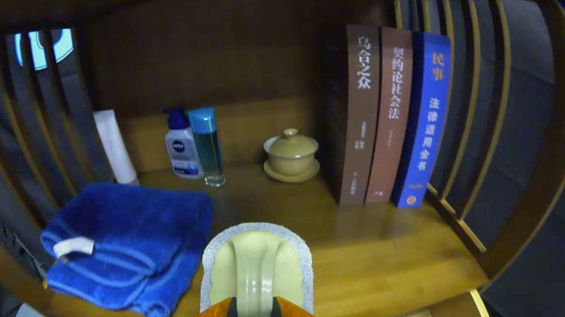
Between the wooden countertop near column 380, row 257 and the spot at column 225, row 223, what's the distance? (in inches) Format: JSON
=> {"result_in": 7.8}
Between the spot at column 447, row 152 and the spot at column 378, row 171, what's the distance? (in inches) Format: JSON
=> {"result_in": 4.3}
Between the spot at column 41, row 103 and the spot at column 263, row 186, what's the distance? (in inches) Format: JSON
=> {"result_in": 14.1}
Between the spot at column 327, row 55 and the spot at column 216, row 99, what's the distance? (in inches) Format: JSON
=> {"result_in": 7.6}
distance from camera to the spot at column 327, row 55? (in inches) Format: JSON
=> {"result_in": 14.0}
